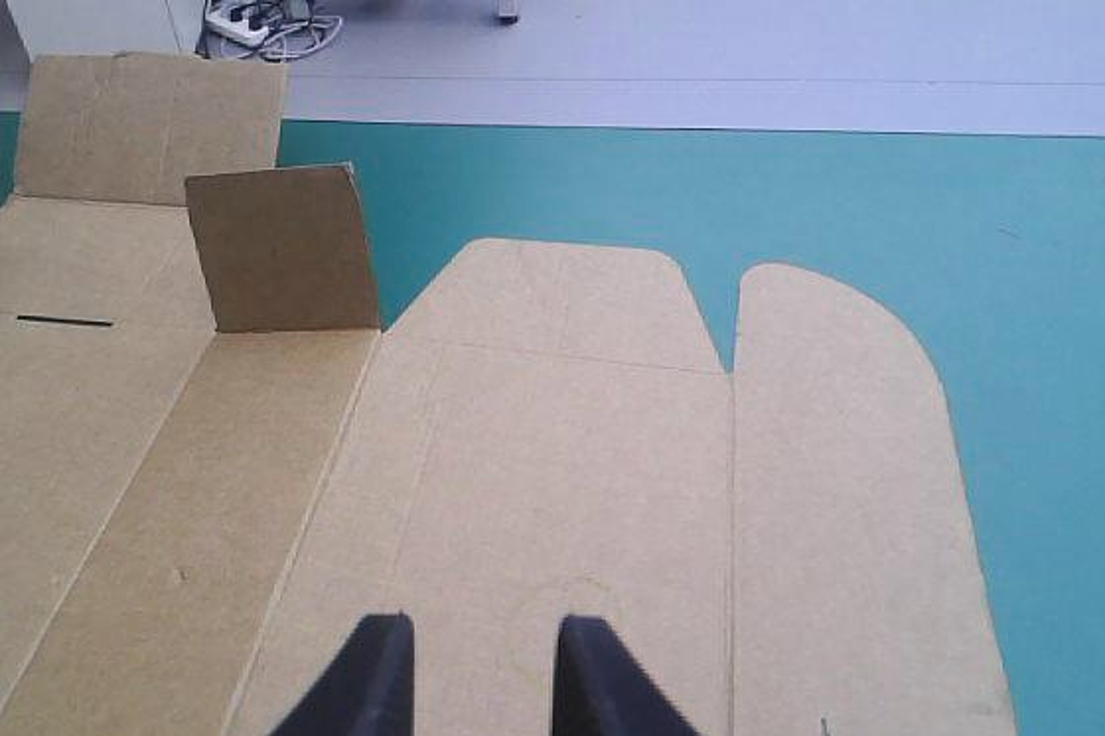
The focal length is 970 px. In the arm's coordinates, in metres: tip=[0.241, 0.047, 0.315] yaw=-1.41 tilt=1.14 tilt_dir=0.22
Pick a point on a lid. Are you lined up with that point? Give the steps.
Lid: at (573, 474)
Spot straight below the gripper: below the image
Offset right in the image ≈ 0.021 m
Offset up in the image ≈ 0.242 m
Image right, in the arm's axes = (cos(yaw), sin(yaw)) = (cos(-1.41), sin(-1.41)) = (0.160, -0.987)
Image up, in the arm's axes = (-sin(yaw), cos(yaw)) = (0.987, 0.160)
Move = offset right × image right + offset up × image up = 0.021 × (0.160, -0.987) + 0.242 × (0.987, 0.160) = (0.242, 0.018) m
Target = tip + move = (0.241, 0.047) + (0.242, 0.018) = (0.483, 0.065) m
Distance to move = √(0.242² + 0.018²) = 0.243 m
Lined up (within 0.02 m)? 0.243 ≥ 0.02, so no
